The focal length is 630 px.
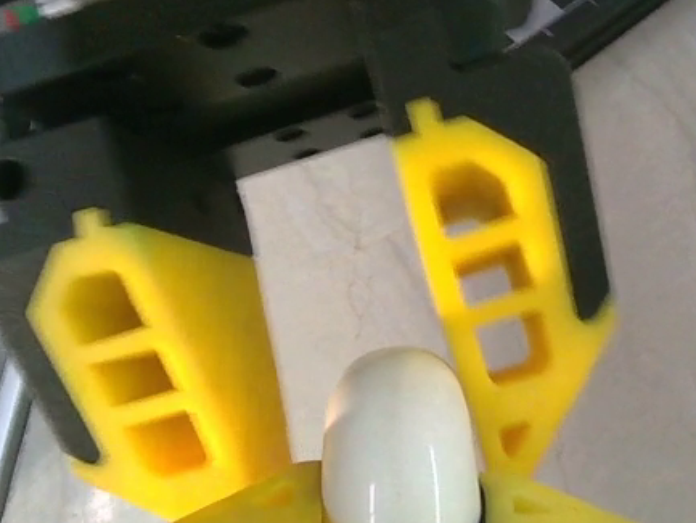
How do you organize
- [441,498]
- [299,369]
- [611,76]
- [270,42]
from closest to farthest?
[441,498]
[270,42]
[299,369]
[611,76]

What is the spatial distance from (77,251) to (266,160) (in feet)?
0.171

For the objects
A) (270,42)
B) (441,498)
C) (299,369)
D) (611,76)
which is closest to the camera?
(441,498)

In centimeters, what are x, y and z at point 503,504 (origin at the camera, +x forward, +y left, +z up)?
(7.7, -1.9, -3.0)

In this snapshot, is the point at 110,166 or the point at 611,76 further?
the point at 611,76

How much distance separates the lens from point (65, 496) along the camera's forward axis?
11.56 inches

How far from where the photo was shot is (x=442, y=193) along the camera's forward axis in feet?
0.292

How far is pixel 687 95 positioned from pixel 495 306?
1.231 ft

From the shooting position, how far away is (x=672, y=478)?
292 mm

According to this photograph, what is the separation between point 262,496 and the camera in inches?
3.22

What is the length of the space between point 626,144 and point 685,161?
1.46 inches

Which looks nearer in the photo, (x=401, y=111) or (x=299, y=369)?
(x=401, y=111)

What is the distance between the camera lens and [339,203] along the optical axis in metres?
0.355

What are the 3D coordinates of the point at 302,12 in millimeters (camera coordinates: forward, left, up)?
(87, 6, 34)

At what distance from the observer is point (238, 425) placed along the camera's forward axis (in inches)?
3.85

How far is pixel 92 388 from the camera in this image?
90 mm

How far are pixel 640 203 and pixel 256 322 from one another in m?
0.303

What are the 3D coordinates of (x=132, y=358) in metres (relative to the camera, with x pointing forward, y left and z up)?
(0.094, 0.031, -0.014)

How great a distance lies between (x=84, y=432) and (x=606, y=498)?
26.7 cm

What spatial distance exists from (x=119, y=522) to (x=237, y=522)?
0.247m

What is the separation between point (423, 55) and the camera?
3.20 inches

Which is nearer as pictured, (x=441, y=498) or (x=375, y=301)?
(x=441, y=498)

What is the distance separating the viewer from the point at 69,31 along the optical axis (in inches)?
3.43
